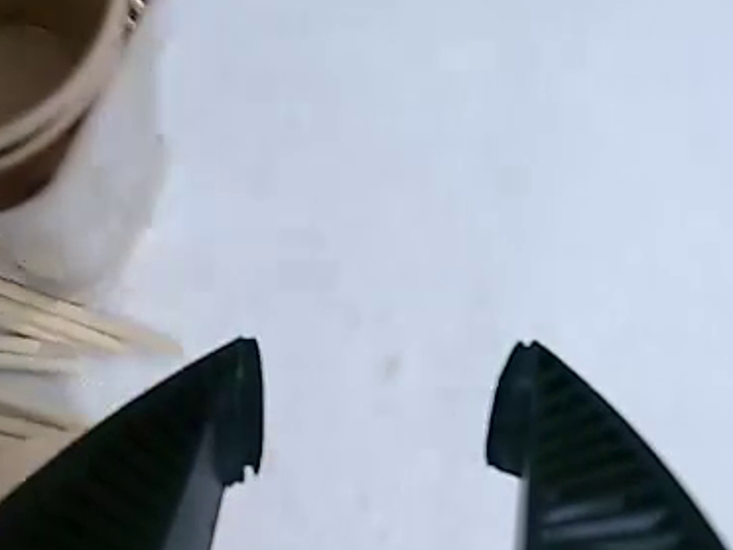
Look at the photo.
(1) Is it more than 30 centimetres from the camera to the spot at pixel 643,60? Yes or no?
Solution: Yes.
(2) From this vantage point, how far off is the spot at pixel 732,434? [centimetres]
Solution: ~35.6 centimetres.
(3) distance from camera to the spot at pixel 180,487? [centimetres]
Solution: ~10.2 centimetres.
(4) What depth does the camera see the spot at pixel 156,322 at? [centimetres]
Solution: ~31.4 centimetres.
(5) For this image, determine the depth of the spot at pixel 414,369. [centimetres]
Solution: ~33.3 centimetres.
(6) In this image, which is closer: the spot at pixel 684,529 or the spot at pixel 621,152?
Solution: The spot at pixel 684,529.
